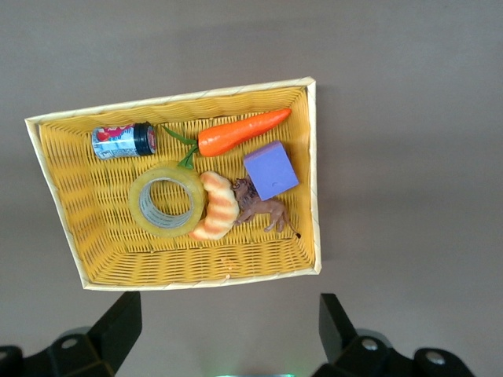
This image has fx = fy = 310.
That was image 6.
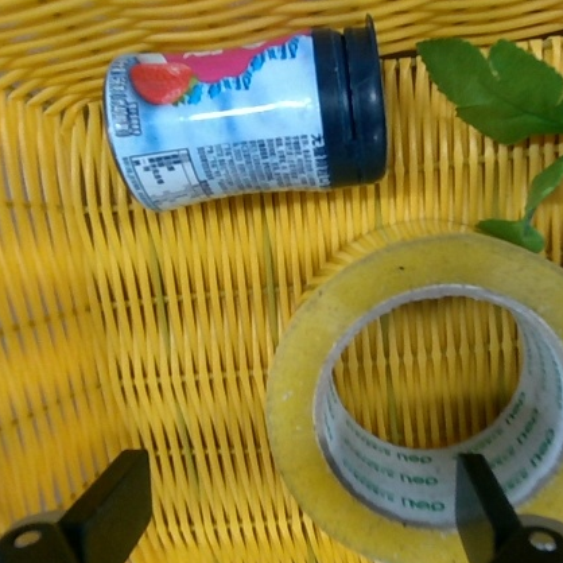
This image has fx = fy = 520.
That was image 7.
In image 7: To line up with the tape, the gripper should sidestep right.
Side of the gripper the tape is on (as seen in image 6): left
